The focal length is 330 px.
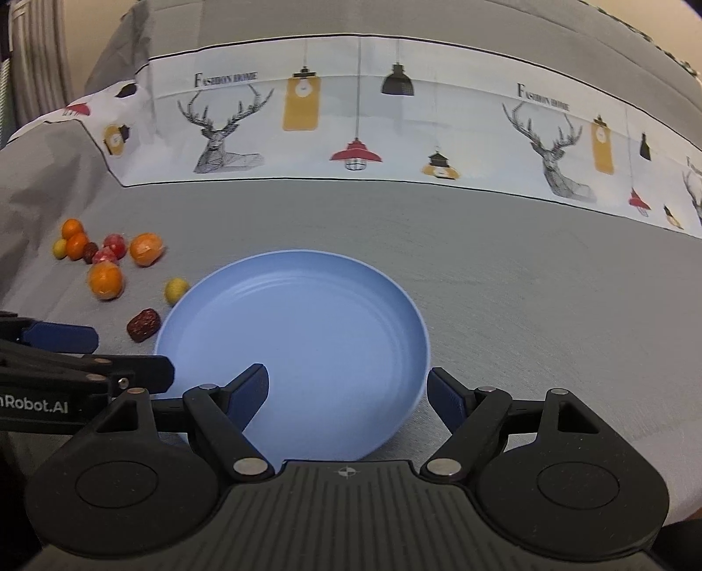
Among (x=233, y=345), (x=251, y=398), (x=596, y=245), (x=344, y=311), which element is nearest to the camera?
(x=251, y=398)

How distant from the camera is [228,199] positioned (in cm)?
42.7

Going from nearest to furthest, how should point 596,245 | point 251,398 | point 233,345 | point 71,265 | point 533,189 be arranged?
point 251,398, point 233,345, point 71,265, point 596,245, point 533,189

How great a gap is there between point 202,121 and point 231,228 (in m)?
0.32

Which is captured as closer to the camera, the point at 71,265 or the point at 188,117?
the point at 71,265

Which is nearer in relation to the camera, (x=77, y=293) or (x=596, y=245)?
(x=77, y=293)

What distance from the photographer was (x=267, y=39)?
464 mm

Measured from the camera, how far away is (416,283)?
0.31 metres

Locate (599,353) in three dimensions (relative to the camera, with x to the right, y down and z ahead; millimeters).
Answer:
(238, 56, 243)

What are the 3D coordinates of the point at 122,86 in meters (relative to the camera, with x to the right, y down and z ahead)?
(-0.504, -0.464, 0.488)

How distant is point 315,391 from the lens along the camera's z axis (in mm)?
222

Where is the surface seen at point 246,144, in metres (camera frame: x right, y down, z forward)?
(-0.180, -0.263, 0.517)

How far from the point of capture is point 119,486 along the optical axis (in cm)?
4.1

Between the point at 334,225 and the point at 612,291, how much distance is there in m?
0.35

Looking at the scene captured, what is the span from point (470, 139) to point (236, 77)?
448 mm

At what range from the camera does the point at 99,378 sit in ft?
0.29

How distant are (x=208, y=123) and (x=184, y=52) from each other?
0.580ft

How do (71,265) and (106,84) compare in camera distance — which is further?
(106,84)

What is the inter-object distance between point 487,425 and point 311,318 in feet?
0.68

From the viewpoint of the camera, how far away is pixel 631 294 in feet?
1.00

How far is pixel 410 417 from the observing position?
0.21 metres

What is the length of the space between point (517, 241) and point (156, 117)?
0.68m

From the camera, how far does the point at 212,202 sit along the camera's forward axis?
0.42 metres
